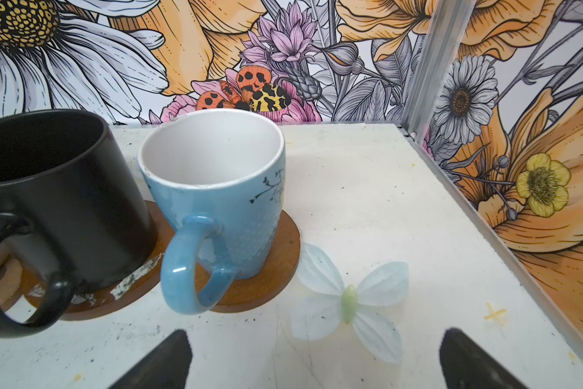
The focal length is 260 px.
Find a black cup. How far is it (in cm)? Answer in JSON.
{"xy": [47, 186], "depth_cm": 13.6}
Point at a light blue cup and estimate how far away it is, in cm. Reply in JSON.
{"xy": [212, 157], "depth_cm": 19.2}
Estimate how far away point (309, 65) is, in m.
0.410
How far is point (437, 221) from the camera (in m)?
0.288
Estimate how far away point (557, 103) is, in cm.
26.8
